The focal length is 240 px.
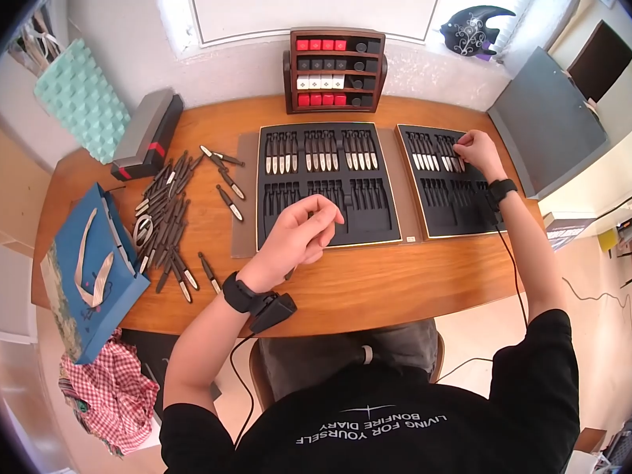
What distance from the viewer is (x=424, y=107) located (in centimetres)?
48.6

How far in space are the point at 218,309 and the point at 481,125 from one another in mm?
703

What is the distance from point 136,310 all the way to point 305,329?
30.7 cm

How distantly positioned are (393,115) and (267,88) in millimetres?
292

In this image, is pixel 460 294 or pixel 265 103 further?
pixel 265 103

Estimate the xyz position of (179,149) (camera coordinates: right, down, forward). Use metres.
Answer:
(-0.289, -0.183, 0.431)

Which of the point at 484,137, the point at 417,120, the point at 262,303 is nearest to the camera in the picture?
the point at 262,303

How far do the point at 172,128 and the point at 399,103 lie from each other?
20.88 inches

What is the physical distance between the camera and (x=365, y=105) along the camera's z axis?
1.366 feet

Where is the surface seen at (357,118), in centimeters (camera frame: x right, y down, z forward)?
(8.7, -25.2, 46.8)

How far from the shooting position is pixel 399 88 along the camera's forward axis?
0.48 metres

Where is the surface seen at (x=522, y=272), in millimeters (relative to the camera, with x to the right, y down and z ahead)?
(331, 58, 283)

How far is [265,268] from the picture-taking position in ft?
0.89

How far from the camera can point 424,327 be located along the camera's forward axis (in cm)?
52.5

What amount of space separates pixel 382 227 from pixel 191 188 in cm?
34.9

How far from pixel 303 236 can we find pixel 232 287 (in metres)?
0.11

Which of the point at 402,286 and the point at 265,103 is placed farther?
the point at 265,103

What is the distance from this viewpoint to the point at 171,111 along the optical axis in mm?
417

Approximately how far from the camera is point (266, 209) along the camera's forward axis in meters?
0.38

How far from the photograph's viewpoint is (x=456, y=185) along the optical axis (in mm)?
407

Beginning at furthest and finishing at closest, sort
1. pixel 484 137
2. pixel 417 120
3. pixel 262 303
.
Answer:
pixel 417 120
pixel 484 137
pixel 262 303

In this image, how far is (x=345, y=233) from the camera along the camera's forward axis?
0.37 meters

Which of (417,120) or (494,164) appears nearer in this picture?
(494,164)
